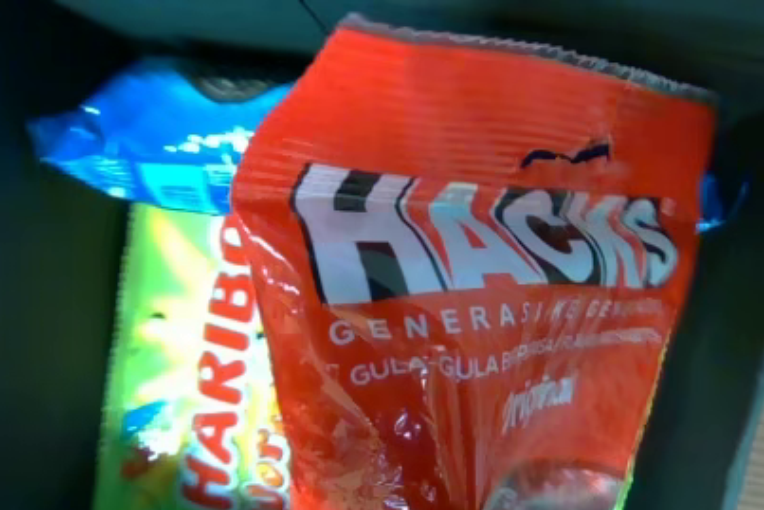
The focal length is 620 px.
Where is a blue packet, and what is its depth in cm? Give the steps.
Position in the image: (150, 143)
Edge pixels: (150, 201), (166, 59)
Apparent span = sqrt((166 - 150)^2 + (201 - 59)^2) = 143 px
Actual span ≈ 4.0 cm
Distance from the camera = focal length * actual span / apparent span = 620 * 4.0 / 143 = 17.3 cm
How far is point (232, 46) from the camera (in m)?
0.179
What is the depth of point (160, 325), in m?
0.209
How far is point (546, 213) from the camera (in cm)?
12.6
